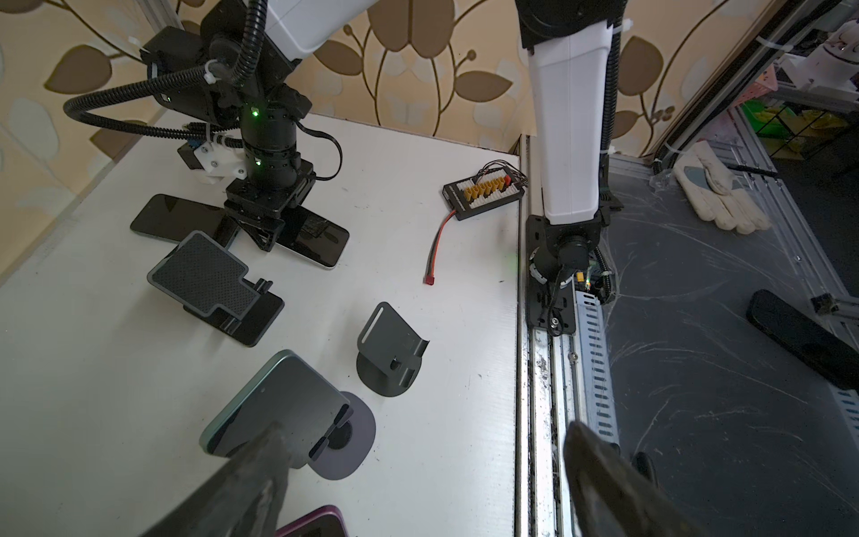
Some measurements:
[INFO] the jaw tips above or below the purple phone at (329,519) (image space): Above.
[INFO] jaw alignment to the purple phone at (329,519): 2.7 in left, 6.1 in down.
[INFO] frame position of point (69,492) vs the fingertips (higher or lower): Lower.
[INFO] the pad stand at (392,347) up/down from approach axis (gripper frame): 5.5 in down.
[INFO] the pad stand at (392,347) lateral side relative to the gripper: Left.
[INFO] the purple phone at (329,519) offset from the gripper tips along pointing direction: 2.0 in.
